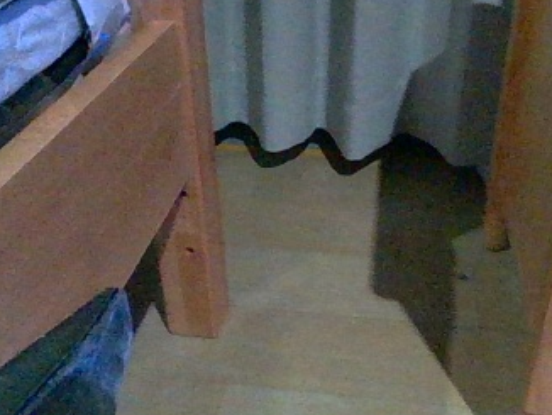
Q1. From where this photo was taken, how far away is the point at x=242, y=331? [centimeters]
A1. around 81.8 cm

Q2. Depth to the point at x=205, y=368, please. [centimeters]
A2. around 77.2 cm

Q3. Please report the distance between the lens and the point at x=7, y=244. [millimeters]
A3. around 360 mm

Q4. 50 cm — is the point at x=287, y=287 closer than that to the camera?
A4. no

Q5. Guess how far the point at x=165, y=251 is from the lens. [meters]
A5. around 0.721 m

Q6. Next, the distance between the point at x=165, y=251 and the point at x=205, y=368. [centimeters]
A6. around 14.7 cm

